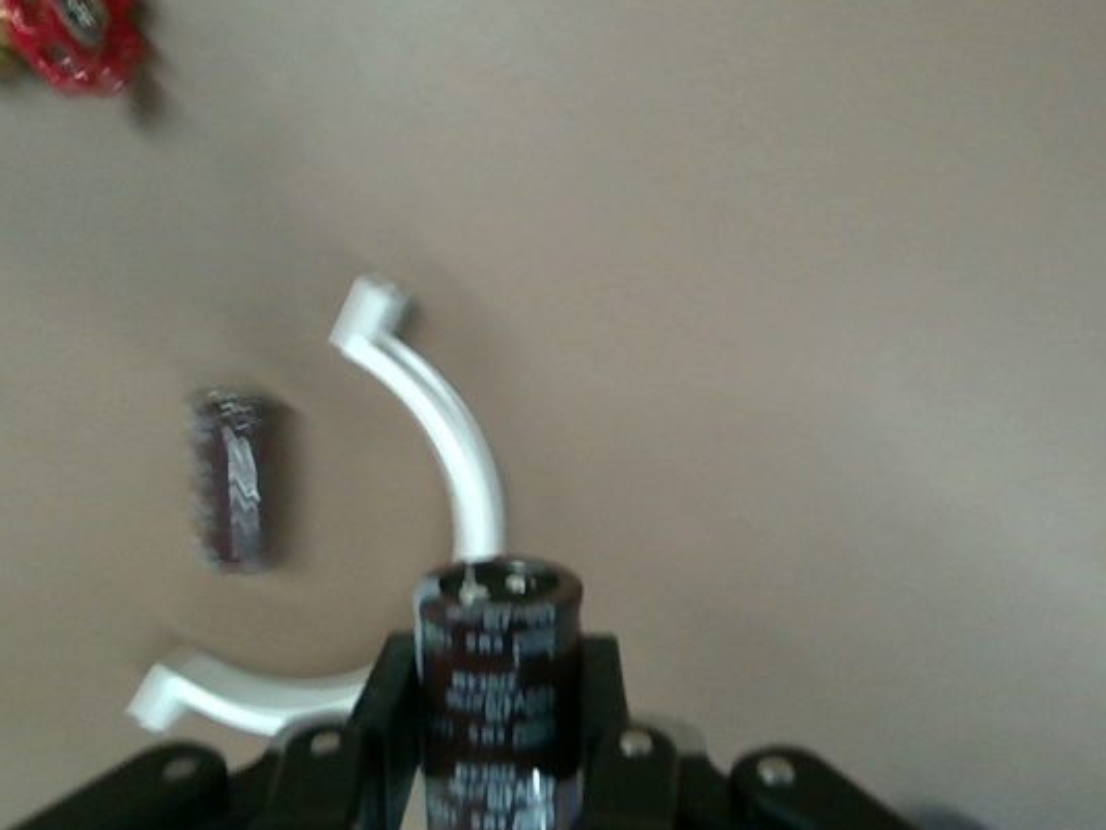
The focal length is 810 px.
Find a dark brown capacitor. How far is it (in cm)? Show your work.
Location: (233, 426)
Edge pixels: (235, 393), (235, 571)
Size in pixels = 571 - 393 = 178 px
Actual size ≈ 6.6 cm
Depth = focal length · actual size / size in pixels = 810 · 6.6 / 178 = 30.0 cm
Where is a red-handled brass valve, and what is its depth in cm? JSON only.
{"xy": [48, 11], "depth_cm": 24.7}
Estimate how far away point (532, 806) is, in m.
0.135
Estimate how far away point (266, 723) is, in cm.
31.1
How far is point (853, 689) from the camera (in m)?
0.310
